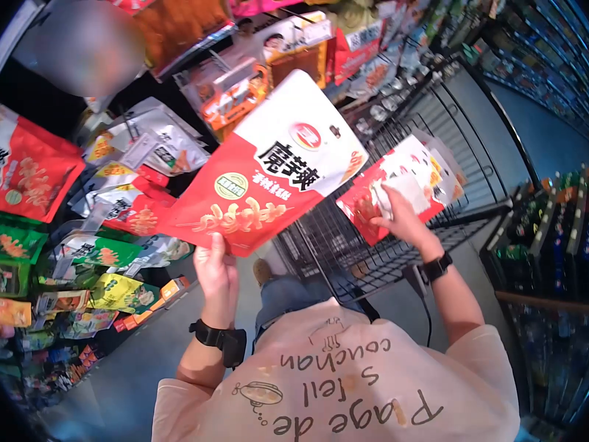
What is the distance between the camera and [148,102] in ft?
1.092

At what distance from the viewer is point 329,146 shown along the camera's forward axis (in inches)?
9.66

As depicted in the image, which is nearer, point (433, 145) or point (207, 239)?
point (207, 239)

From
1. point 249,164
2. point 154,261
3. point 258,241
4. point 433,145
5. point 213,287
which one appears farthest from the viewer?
point 154,261

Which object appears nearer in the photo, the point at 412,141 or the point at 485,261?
the point at 412,141

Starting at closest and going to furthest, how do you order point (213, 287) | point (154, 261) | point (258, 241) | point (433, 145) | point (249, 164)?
point (249, 164)
point (213, 287)
point (258, 241)
point (433, 145)
point (154, 261)

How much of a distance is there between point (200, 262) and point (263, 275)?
100.1cm

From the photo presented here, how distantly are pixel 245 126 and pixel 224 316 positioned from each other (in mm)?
262

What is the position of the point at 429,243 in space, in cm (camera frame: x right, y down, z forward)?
(23.9, 4.2, 35.0)

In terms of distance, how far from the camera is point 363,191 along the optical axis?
627mm

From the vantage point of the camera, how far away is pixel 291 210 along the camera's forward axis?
314 mm

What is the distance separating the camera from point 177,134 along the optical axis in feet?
1.315

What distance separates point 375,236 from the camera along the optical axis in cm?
62.6

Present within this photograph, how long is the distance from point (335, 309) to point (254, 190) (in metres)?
0.279

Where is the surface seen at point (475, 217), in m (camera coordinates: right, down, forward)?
(0.562, -0.004, 0.537)

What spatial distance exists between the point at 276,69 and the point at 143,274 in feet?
3.463

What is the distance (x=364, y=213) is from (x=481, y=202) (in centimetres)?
51.8

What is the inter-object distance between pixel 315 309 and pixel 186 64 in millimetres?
555

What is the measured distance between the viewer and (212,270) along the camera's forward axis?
0.299 metres

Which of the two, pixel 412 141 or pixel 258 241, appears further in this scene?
pixel 412 141

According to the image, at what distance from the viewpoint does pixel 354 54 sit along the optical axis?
0.473m

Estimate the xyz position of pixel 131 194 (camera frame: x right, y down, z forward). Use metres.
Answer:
(-0.340, -0.050, 0.380)

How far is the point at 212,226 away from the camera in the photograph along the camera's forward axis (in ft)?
0.939
